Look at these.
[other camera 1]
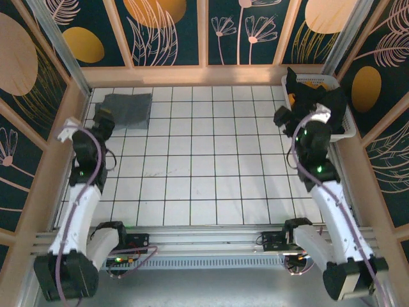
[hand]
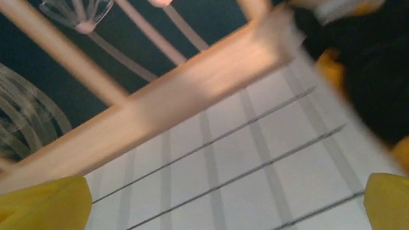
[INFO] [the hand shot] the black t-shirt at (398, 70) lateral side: right
